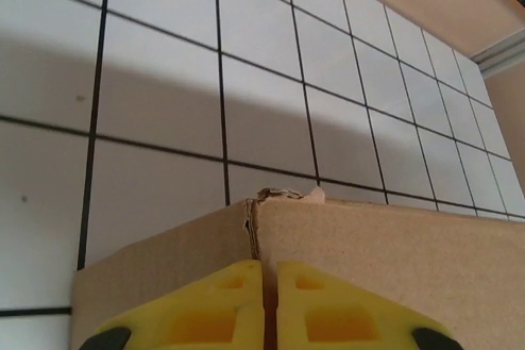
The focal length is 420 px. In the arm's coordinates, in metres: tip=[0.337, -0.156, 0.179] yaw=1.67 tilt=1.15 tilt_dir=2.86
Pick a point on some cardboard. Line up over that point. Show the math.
Cardboard: pixel (515, 289)
Where the gripper would land: (46, 337)
Error right in the picture ≈ 0.111 m
Error up in the picture ≈ 0.010 m
Picture right, in the arm's axes = (cos(yaw), sin(yaw)) = (cos(1.67), sin(1.67)) = (-0.099, 0.995)
Picture up, in the arm's axes = (-sin(yaw), cos(yaw)) = (-0.995, -0.099)
Move = error right × picture right + error up × picture up = 0.111 × (-0.099, 0.995) + 0.010 × (-0.995, -0.099) = (-0.021, 0.109) m
Goal = tip + move = (0.337, -0.156) + (-0.021, 0.109) = (0.316, -0.047) m
Length of the move = √((-0.021)² + 0.109²) = 0.111 m
Lined up already (within 0.02 m)? 0.111 ≥ 0.02, so no
